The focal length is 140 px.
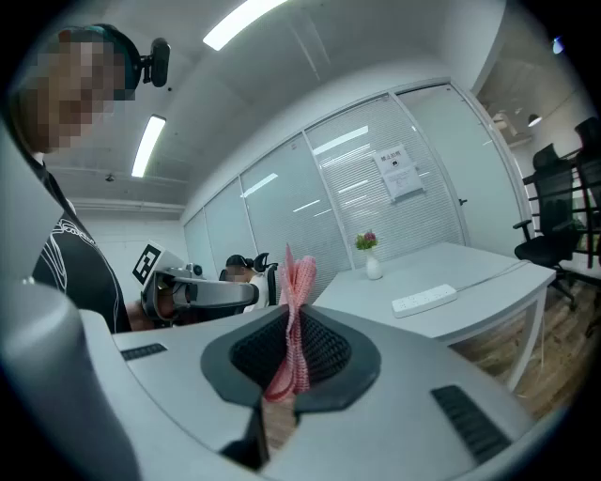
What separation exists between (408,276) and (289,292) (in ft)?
2.81

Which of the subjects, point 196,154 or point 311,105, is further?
point 196,154

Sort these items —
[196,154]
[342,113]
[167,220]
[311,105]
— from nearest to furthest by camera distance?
[342,113] < [311,105] < [196,154] < [167,220]

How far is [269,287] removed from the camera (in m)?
1.12

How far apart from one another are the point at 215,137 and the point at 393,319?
11.593 feet

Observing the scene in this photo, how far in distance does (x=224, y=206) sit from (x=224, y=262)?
976 millimetres

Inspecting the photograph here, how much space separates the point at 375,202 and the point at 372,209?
0.07 meters

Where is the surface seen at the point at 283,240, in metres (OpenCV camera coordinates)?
(-0.173, 0.040, 1.725)

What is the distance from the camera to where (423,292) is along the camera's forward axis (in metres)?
0.40

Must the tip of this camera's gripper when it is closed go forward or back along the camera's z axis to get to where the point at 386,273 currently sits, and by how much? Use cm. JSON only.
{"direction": "forward", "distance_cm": 74.0}

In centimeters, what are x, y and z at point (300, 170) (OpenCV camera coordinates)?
(4.4, -77.8, 157.7)

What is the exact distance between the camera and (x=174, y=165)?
7.744 feet

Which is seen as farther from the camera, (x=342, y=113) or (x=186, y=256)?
(x=186, y=256)

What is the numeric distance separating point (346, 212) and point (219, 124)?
9.201 feet

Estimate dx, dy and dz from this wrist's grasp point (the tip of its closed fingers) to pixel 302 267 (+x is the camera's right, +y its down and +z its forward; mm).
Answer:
(12, -28, 8)

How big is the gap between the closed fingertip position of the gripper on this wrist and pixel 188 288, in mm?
120

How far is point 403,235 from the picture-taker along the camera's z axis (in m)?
1.12

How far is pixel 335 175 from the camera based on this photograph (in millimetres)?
1394

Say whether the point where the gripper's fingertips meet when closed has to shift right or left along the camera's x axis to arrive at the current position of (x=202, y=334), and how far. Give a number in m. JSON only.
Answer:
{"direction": "left", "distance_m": 0.041}

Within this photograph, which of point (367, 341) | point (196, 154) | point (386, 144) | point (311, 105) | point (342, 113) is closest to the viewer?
point (367, 341)

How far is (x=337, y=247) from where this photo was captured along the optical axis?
1420mm

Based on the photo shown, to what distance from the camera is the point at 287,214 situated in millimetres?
1682

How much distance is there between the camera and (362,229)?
4.254 ft

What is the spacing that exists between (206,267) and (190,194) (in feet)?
6.00

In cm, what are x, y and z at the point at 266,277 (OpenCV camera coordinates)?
(-25.6, 33.9, 113.5)

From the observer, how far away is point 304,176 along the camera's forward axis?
61.29 inches

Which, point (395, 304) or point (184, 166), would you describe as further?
point (184, 166)
